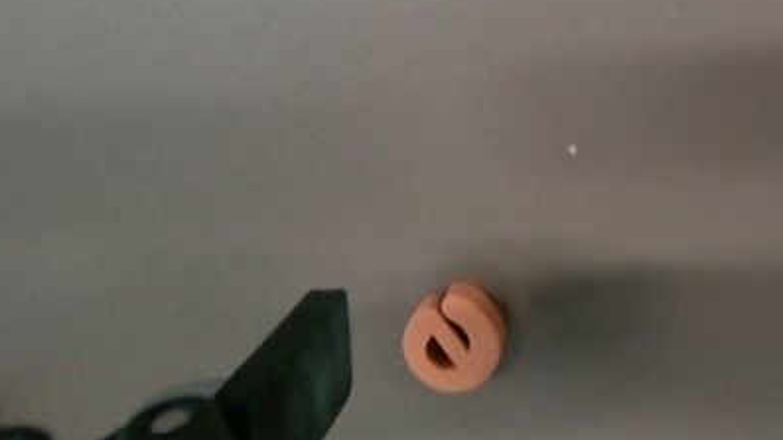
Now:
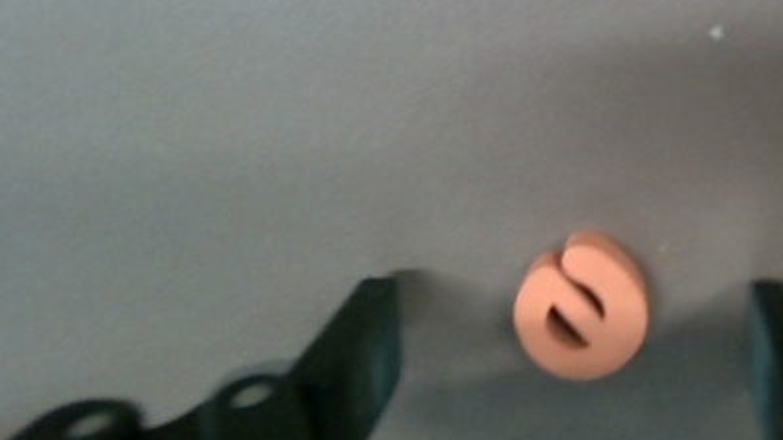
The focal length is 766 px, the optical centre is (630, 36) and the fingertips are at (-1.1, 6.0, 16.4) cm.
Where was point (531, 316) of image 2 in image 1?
[415, 343]
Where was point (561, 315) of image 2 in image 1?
[438, 344]
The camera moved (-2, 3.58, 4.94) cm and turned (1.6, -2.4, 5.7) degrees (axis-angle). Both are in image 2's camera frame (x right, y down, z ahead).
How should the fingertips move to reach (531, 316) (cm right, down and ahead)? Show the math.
In image 1: (415, 343)
Lens distortion: small
With the camera's turn undone = (415, 343) rotated by (-1.6, 2.4, -5.7) degrees = (479, 383)
Parallax in y = 383 - 316 = 67 px
Pixels from centre = 383 - 36 = 347 px
Depth = (focal length * move down - pixels from centre * move ahead) / parallax = (766 * 3.58 - 347 * 4.94) / 67 = (2742.28 - 1714.18) / 67 = 1028.1 / 67 = 15.3 cm
Right of the camera = (x - centre x) * depth / focal length = (531 - 630) * 15.3 / 766 = -2.0 cm
Down from the camera = (y - centre y) * depth / focal length = (316 - 36) * 15.3 / 766 = 5.6 cm
Offset = (right, down, depth) - fingertips = (-2.0, 5.6, 15.3) - (-1.1, 6.0, 16.4) = (-0.9, -0.4, -1.1) cm
Between the fingers? yes
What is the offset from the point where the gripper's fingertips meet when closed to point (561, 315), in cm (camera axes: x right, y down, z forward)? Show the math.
In image 1: (438, 344)
Lens distortion: small
With the camera's turn undone = (438, 344) rotated by (-1.6, 2.4, -5.7) degrees = (502, 382)
Parallax in y = 382 - 315 = 67 px
Pixels from centre = 382 - 36 = 346 px
Depth = (focal length * move down - pixels from centre * move ahead) / parallax = (766 * 3.58 - 346 * 4.94) / 67 = (2742.28 - 1709.24) / 67 = 1033.04 / 67 = 15.4 cm
Right of the camera = (x - centre x) * depth / focal length = (561 - 630) * 15.4 / 766 = -1.4 cm
Down from the camera = (y - centre y) * depth / focal length = (315 - 36) * 15.4 / 766 = 5.6 cm
Offset = (right, down, depth) - fingertips = (-1.4, 5.6, 15.4) - (-1.1, 6.0, 16.4) = (-0.3, -0.4, -1.0) cm
Between the fingers? yes
